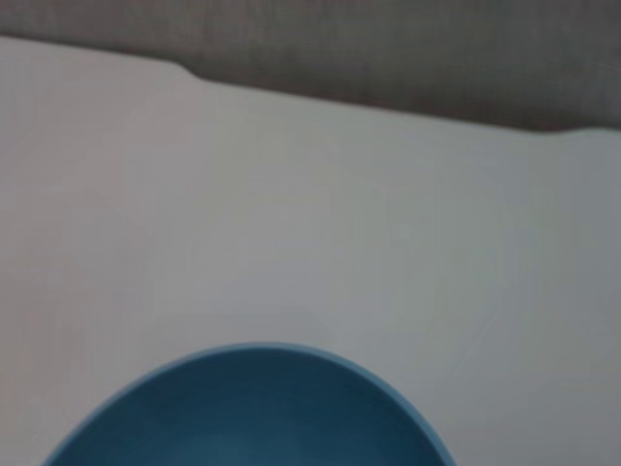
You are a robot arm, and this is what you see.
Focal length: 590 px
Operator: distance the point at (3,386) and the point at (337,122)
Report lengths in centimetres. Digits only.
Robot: 32.0
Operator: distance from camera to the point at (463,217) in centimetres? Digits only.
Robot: 40.8
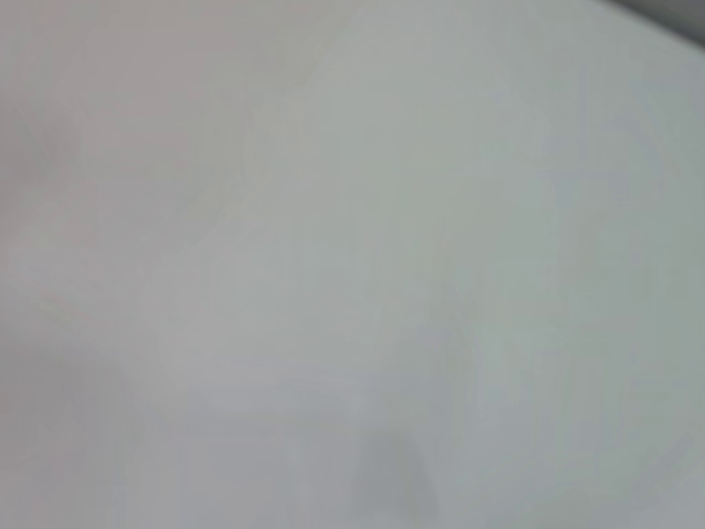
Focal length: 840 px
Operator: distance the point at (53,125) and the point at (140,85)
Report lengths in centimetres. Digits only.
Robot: 4.2
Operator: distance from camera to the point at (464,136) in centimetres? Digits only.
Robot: 40.4
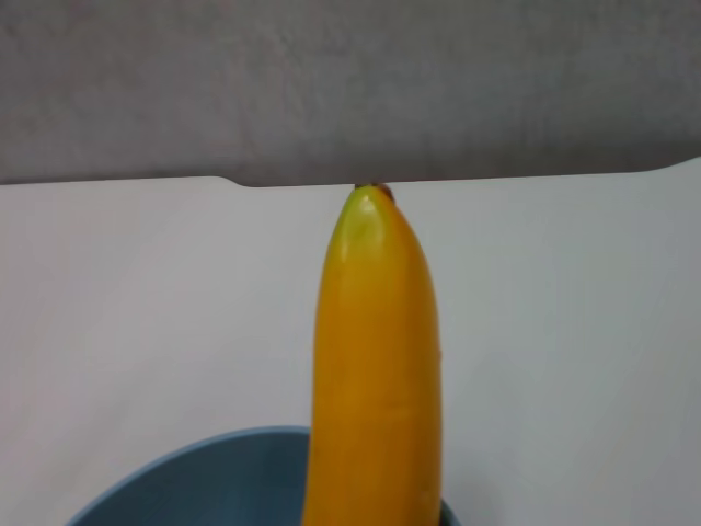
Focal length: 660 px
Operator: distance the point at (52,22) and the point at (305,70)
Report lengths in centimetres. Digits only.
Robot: 22.5
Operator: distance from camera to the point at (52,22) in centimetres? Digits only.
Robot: 56.2
